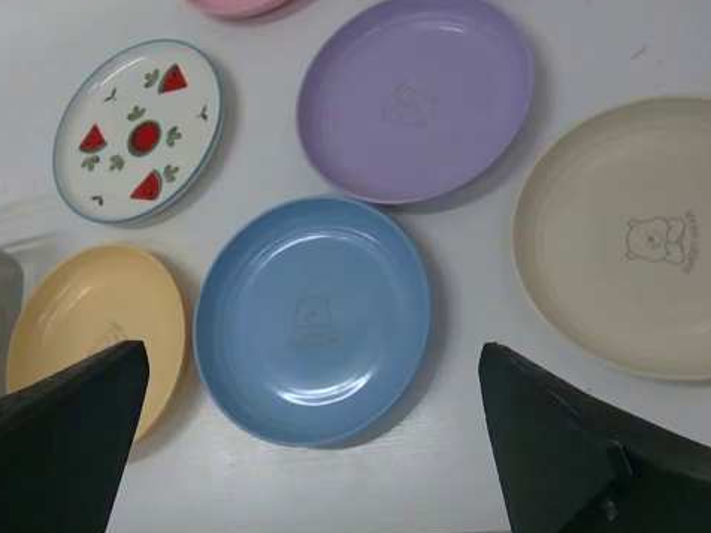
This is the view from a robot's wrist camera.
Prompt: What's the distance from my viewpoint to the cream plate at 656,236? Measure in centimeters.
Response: 41.4 cm

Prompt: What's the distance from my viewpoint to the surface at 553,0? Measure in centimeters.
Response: 49.7 cm

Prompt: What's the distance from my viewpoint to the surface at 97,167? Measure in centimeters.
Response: 60.9 cm

